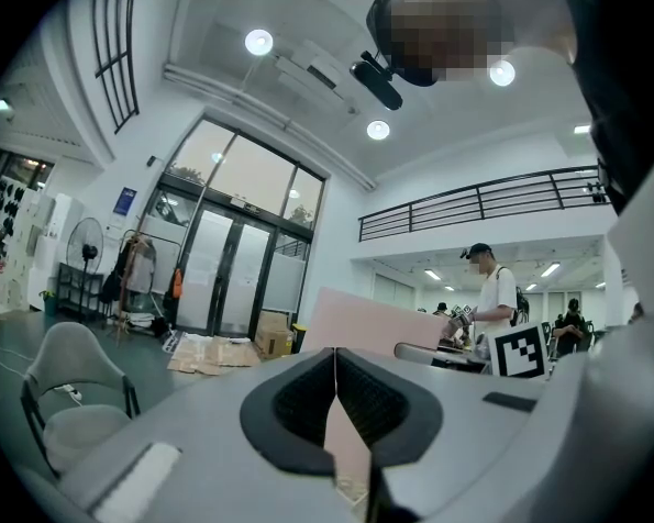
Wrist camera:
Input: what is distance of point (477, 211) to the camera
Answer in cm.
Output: approximately 228 cm
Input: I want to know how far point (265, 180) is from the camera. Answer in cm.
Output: approximately 336 cm
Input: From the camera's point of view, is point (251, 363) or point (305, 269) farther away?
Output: point (305, 269)
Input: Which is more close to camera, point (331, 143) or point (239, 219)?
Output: point (239, 219)
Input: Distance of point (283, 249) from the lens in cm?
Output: approximately 352 cm
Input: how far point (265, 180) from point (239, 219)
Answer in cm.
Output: approximately 110 cm
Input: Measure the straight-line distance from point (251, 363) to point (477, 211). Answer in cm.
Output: approximately 441 cm
